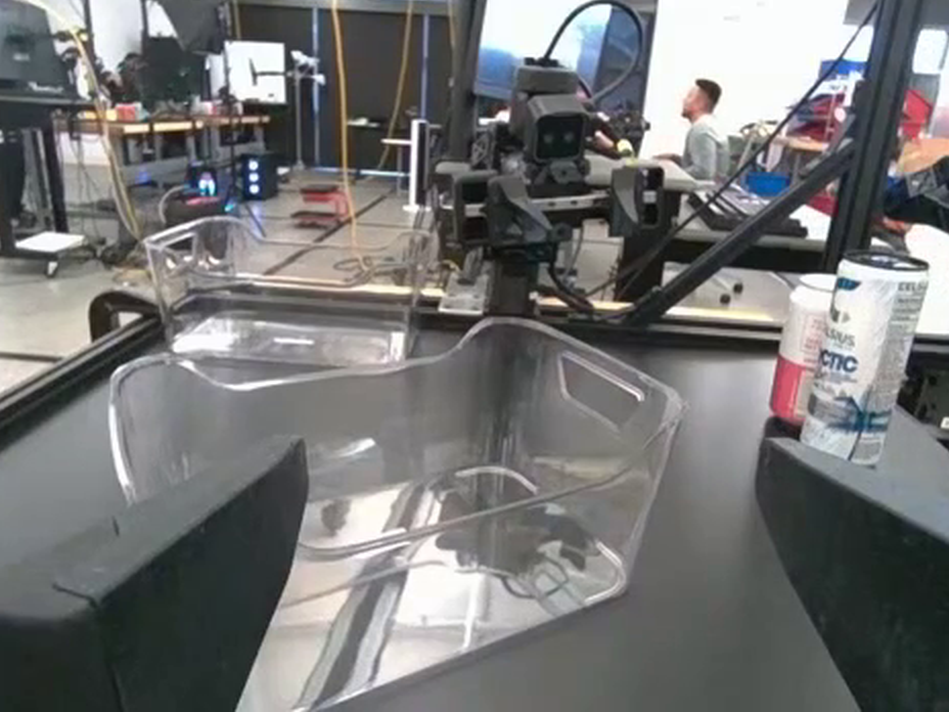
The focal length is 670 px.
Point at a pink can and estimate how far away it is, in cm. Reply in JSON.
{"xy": [812, 295], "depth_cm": 52.5}
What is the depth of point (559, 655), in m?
0.29
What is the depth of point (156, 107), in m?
3.94
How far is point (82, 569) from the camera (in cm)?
6.2
